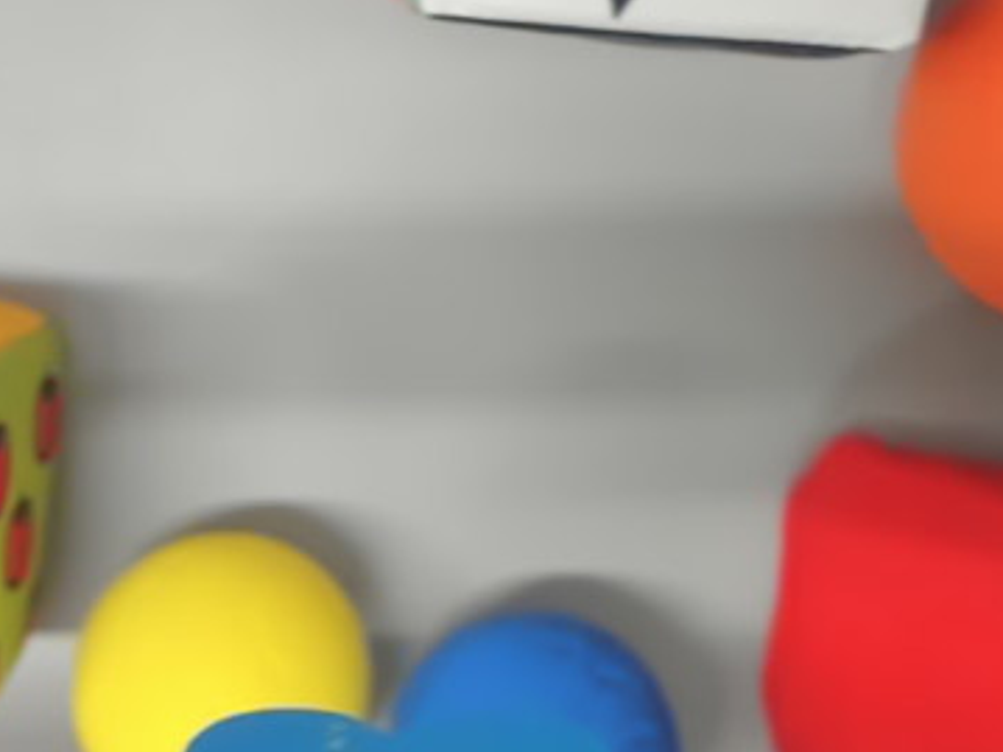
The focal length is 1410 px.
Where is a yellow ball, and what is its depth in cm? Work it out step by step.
Pixel: (224, 624)
Opposite edges: (80, 739), (336, 585)
Size in pixels = √((336 − 80)² + (739 − 585)²) = 299 px
Physical size ≈ 5.9 cm
Depth = focal length × physical size / size in pixels = 1410 × 5.9 / 299 = 27.8 cm
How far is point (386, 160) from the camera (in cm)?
29.6
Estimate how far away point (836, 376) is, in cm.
30.7
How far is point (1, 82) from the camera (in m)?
0.293
